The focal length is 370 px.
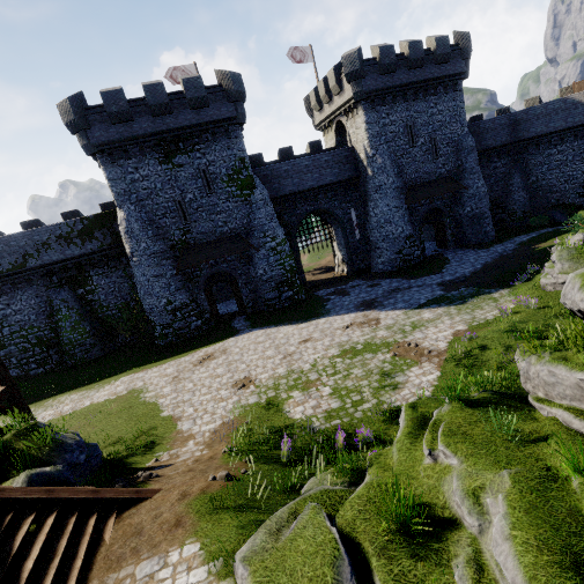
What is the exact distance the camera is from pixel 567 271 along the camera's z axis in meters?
15.1

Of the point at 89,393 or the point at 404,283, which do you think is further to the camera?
the point at 404,283

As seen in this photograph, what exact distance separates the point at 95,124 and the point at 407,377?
2501 centimetres

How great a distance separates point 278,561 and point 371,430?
6.31 meters

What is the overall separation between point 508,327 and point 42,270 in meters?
30.9

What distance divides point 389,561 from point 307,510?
5.33 feet

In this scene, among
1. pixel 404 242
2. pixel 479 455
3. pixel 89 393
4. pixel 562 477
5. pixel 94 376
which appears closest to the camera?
pixel 562 477

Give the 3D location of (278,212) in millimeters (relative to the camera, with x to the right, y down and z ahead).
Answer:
(-1084, -6940, 33150)

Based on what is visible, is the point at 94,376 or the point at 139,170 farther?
the point at 139,170

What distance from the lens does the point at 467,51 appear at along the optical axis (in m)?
30.7

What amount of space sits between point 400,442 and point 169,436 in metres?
10.4

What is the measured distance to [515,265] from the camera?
24.5 metres

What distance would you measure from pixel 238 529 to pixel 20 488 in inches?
202

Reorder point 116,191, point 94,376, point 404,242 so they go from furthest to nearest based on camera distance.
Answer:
point 404,242 → point 116,191 → point 94,376

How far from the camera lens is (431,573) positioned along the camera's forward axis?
476 centimetres

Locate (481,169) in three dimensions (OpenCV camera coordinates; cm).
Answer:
(1886, -1208, 3603)

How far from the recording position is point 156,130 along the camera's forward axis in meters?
26.4

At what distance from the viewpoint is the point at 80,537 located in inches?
303

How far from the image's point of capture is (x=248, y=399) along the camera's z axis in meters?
15.8

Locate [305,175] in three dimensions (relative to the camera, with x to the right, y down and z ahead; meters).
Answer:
(1.34, -10.06, 32.74)

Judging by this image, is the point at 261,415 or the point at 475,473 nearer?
the point at 475,473

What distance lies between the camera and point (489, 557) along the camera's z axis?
4.59m

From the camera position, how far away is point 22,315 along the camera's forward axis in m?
29.5
